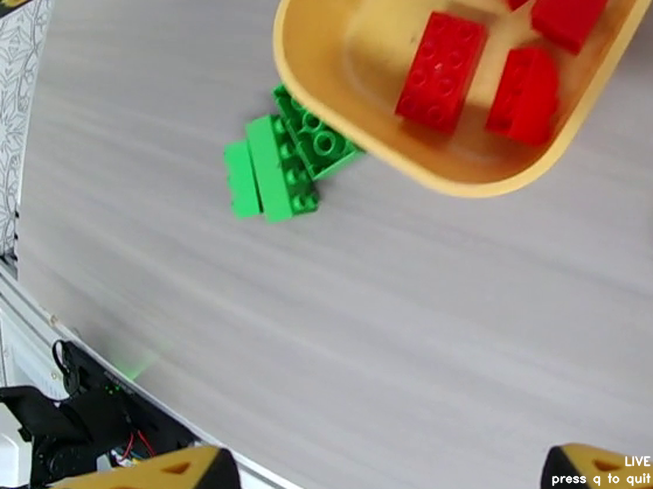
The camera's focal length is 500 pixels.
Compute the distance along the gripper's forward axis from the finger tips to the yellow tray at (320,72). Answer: Approx. 8.7 in.
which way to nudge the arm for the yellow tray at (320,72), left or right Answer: Left for the yellow tray at (320,72).
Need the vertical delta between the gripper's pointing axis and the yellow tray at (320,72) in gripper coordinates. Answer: Looks like 1.7 in up.
